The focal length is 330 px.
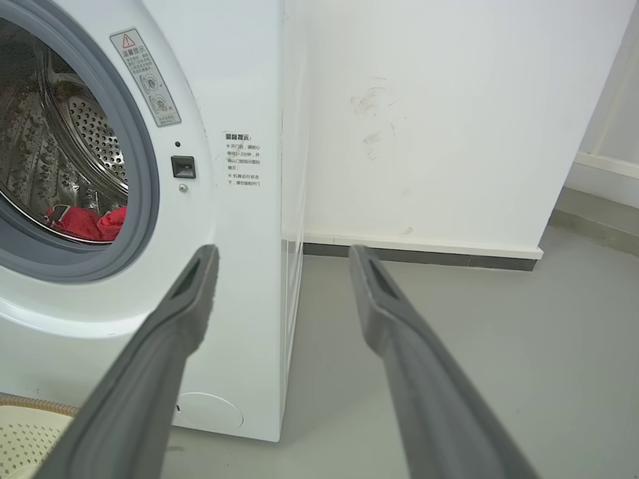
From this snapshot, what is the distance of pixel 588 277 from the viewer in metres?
1.030

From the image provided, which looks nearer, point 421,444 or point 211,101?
point 421,444

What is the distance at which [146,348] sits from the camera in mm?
70

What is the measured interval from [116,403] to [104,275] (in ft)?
1.330

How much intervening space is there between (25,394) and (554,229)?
5.277ft

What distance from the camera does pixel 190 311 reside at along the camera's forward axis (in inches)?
3.23

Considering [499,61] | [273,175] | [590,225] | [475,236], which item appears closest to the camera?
[273,175]

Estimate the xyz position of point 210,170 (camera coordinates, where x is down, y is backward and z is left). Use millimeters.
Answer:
(-68, -310, 106)

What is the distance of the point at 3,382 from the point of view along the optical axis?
51.1cm

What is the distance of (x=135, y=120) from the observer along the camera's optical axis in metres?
0.291

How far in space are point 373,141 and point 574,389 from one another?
692 mm

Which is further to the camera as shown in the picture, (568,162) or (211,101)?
(568,162)

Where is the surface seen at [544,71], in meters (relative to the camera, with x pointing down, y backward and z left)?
(-0.378, -0.776, -0.505)

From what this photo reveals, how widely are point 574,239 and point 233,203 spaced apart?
132.4 cm

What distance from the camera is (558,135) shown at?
845mm

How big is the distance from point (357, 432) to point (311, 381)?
12.7 centimetres

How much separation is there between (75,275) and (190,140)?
257mm

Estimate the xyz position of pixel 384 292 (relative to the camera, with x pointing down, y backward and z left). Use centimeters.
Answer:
(1.5, -9.5, -1.8)

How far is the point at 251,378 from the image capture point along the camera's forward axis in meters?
0.449

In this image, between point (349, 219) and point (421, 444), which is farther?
point (349, 219)

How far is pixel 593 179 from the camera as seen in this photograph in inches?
54.65

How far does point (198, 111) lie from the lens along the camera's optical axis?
28.2cm

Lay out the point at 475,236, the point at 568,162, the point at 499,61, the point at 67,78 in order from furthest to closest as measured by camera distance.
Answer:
the point at 475,236, the point at 568,162, the point at 499,61, the point at 67,78
